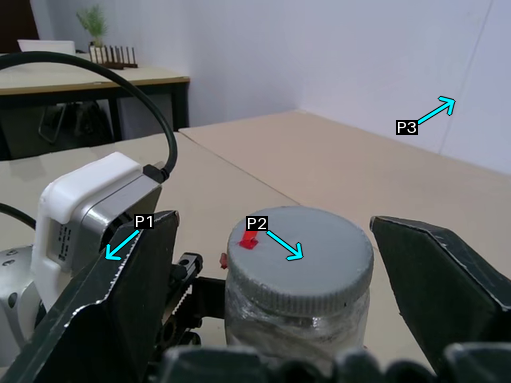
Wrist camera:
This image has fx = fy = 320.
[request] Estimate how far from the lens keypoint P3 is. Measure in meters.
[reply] 0.610 m
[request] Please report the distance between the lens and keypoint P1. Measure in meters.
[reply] 0.065 m
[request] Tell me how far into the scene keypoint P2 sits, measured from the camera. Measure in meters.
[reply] 0.090 m
